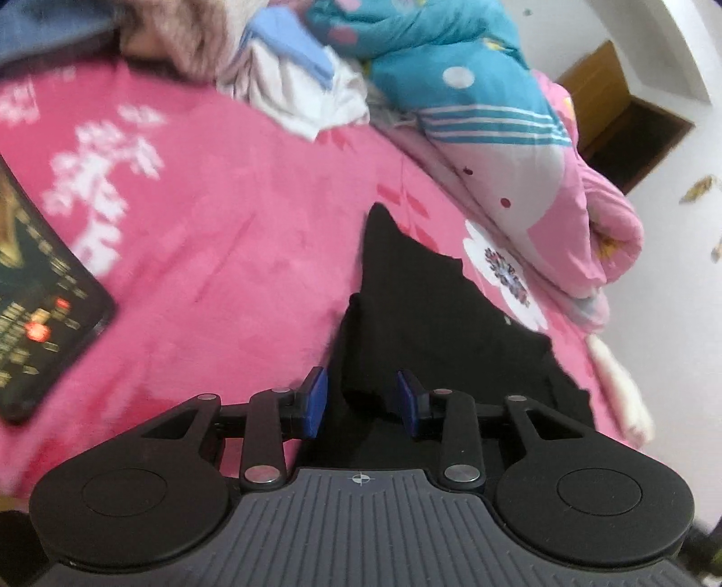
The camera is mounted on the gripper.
Are the camera and the pink flowered blanket at pixel (235, 235) separated by more than 40 centimeters? Yes or no?
No.
The black garment at pixel (429, 307) is it farther from camera than the spot at (281, 272)? Yes or no?
Yes.
Which of the spot at (572, 252) and the spot at (91, 256) is at the greater distance from the camera? Answer in a sentence.
Between the spot at (572, 252) and the spot at (91, 256), the more distant from the lens is the spot at (572, 252).
The spot at (179, 281) — depth in centimeters? No need to be exact. Answer in a sentence.
The camera sees the spot at (179, 281) at a depth of 14 centimeters.
Checking: how far is the spot at (169, 45) from my camera right now in centimeters? No need to be exact. Answer in a sentence.
The spot at (169, 45) lies at roughly 21 centimeters from the camera.
Say whether the spot at (182, 320) is located less than 9 centimeters from the camera that shot this. Yes or no?
No.
I'd like to know the distance between the black garment at pixel (429, 307) and the pink flowered blanket at pixel (235, 235). Report lengths in centimeters. No need to be exact. Answer in a sentence.
The black garment at pixel (429, 307) and the pink flowered blanket at pixel (235, 235) are 17 centimeters apart.
Are the camera and the spot at (332, 338) more than 9 centimeters apart? Yes or no?
Yes.
